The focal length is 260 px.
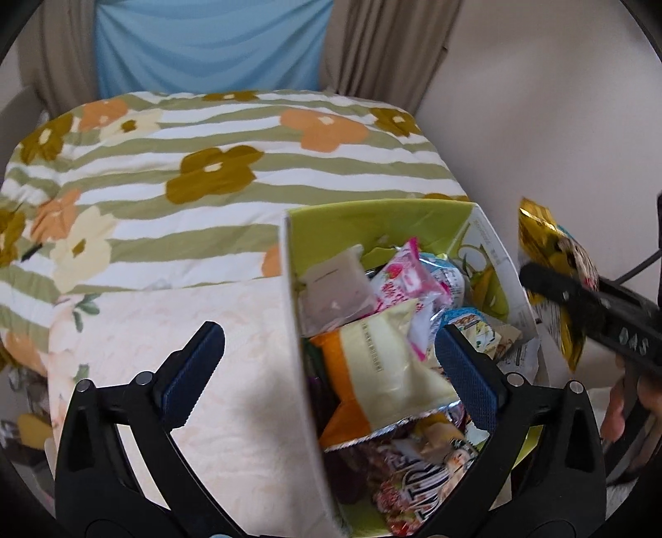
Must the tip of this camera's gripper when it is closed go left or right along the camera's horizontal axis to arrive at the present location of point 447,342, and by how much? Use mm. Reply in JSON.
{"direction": "right", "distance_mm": 51}

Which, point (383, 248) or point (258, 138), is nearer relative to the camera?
point (383, 248)

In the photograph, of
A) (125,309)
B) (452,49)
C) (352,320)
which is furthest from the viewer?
(452,49)

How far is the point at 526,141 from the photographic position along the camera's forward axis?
616 millimetres

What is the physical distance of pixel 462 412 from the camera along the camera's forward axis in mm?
194

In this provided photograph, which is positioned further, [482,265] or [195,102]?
[195,102]

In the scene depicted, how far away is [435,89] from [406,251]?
119.3cm

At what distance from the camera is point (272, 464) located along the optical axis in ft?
0.680

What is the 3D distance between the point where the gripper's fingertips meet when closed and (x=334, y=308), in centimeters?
10.8

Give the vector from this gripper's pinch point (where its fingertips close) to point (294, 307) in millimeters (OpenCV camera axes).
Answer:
(-28, 7, 63)

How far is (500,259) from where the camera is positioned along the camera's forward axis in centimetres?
26.5

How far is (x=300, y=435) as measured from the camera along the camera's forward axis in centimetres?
23.3

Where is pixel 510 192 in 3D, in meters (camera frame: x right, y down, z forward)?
(0.642, -0.218, 0.730)

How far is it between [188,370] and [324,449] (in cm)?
12.9

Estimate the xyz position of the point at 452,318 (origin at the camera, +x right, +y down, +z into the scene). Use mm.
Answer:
(118, 63, 224)

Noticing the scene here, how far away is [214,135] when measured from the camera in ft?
2.278

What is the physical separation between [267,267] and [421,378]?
0.437 meters

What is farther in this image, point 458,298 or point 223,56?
point 223,56

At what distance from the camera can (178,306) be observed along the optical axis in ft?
0.933

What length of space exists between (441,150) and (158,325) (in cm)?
123.6

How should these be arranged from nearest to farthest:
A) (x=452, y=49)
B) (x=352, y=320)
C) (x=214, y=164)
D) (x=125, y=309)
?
(x=352, y=320) → (x=125, y=309) → (x=214, y=164) → (x=452, y=49)

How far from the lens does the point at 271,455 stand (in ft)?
0.699

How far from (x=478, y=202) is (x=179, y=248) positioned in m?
1.028

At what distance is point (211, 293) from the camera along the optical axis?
0.308m

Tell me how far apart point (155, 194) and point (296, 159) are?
16.65 inches

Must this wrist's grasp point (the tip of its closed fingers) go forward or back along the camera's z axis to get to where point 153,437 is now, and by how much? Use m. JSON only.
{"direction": "back", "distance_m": 0.090}

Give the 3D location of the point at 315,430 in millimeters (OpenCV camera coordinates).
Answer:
(-11, 122, 145)
